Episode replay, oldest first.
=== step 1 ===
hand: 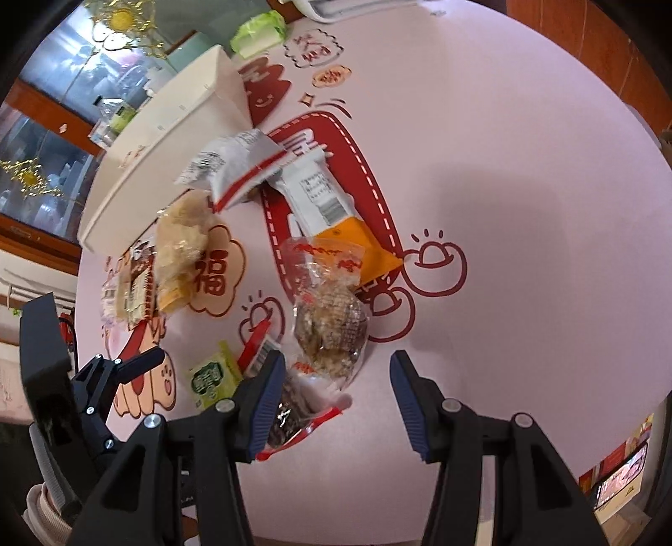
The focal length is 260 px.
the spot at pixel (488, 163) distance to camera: 15.7 centimetres
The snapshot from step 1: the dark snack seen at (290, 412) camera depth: 14.7 centimetres
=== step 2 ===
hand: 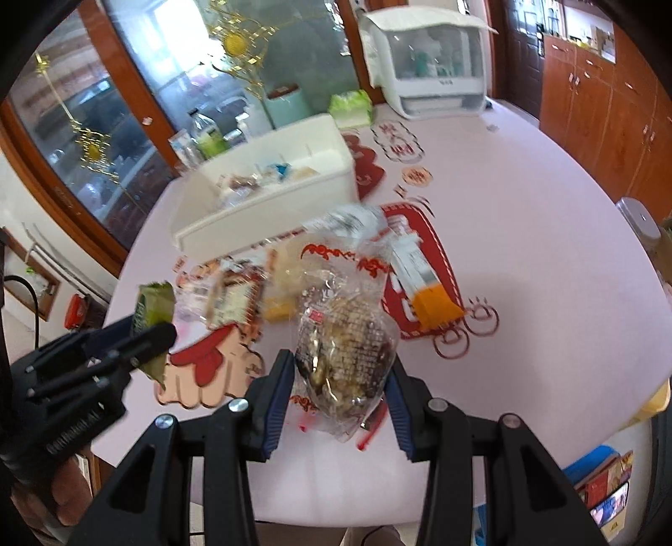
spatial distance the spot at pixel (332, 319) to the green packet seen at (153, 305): 11.6 centimetres
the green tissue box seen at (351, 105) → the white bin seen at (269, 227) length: 39.4 centimetres
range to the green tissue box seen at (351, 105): 50.0 centimetres
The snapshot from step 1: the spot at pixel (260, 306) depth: 19.2 centimetres
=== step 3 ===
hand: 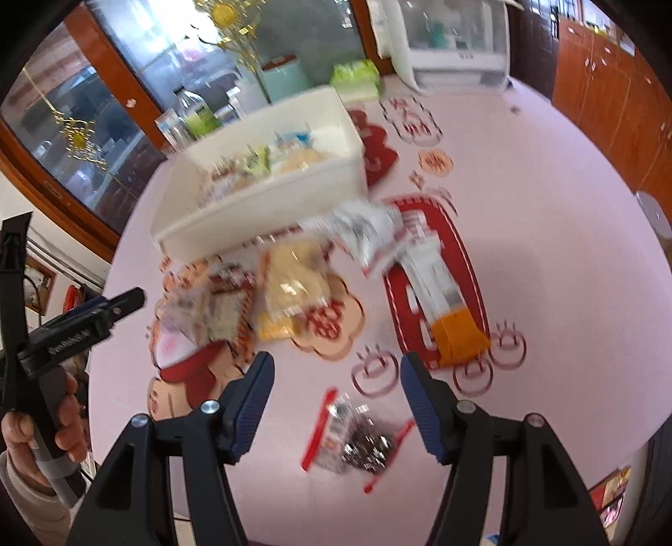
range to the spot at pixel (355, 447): 20.2 centimetres
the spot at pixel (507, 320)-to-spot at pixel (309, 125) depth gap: 19.2 centimetres
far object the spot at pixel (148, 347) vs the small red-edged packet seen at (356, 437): The spot at pixel (148, 347)
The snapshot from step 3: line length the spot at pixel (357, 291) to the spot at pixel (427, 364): 10.3 centimetres
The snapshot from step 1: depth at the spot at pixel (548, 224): 13.3 centimetres
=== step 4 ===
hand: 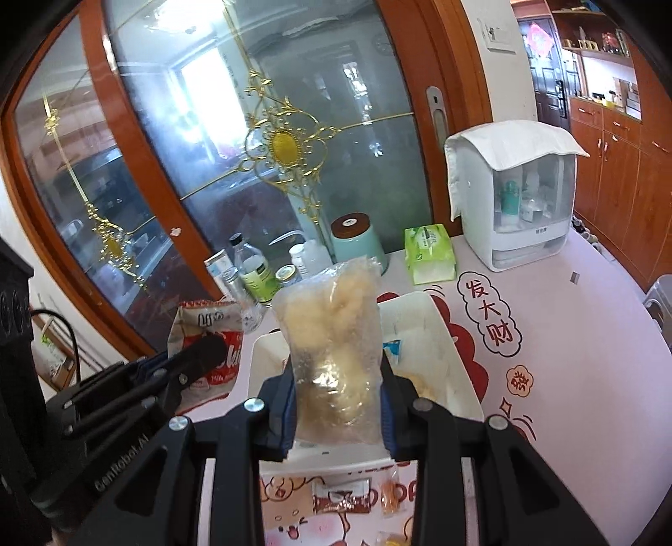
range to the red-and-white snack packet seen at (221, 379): 14.9 centimetres
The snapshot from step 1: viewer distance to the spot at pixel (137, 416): 22.6 centimetres
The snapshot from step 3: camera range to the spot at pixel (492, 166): 29.3 centimetres
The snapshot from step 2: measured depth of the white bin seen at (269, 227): 36.9 centimetres
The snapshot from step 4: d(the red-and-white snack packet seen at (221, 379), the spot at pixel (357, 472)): 27.9 centimetres
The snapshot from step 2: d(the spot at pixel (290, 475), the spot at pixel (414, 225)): 34.6 centimetres
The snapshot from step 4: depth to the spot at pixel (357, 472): 30.3 centimetres
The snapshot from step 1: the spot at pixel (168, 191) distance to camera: 24.7 centimetres
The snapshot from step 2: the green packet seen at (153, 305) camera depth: 13.2 centimetres
